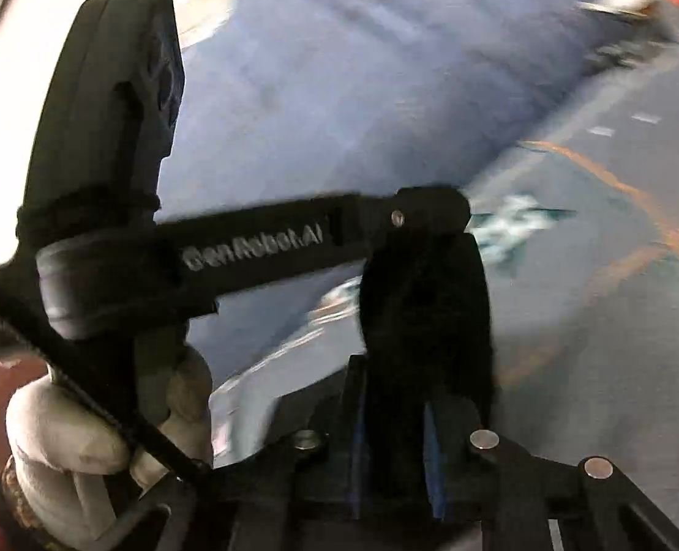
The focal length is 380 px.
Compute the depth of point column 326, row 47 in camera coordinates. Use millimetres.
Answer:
448 millimetres
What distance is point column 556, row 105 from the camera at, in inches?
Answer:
16.0 inches
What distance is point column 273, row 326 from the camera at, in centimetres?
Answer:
59.8 centimetres
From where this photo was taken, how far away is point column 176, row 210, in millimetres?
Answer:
572 millimetres
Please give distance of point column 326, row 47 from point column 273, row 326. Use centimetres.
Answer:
42.8 centimetres
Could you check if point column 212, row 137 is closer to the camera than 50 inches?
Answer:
yes
